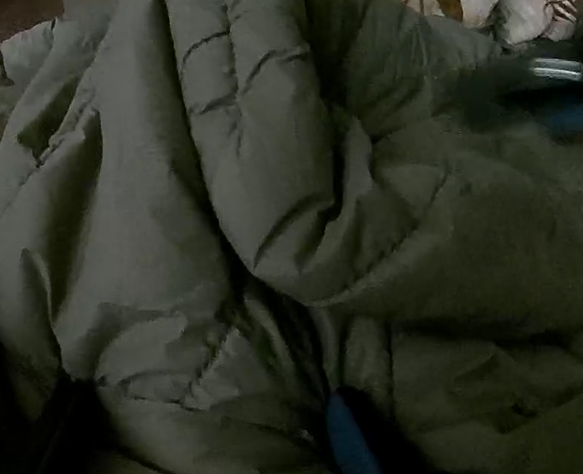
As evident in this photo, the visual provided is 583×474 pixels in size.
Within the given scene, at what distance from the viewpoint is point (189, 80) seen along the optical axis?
4.13 inches

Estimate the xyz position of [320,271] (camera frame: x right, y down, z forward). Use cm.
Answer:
(0.6, 0.7, 9.5)

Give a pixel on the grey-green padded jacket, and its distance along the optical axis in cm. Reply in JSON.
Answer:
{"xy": [281, 182], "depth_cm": 9.5}

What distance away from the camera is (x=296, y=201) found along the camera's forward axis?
0.313 feet

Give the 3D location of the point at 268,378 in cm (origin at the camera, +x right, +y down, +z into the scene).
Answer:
(-0.4, 3.0, 9.2)

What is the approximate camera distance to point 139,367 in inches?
3.53

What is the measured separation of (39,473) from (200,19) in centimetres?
11.1

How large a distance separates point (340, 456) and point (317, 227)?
0.050 m

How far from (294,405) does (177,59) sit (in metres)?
0.089

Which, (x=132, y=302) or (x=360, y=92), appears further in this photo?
(x=360, y=92)

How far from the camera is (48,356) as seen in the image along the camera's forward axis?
0.322 ft

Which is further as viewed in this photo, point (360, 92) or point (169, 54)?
point (360, 92)

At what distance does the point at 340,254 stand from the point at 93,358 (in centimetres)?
5.9

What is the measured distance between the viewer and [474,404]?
0.343 feet

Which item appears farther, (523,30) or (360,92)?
(523,30)

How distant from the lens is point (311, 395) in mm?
101

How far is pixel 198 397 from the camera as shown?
0.089 meters

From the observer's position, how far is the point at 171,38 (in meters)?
0.111
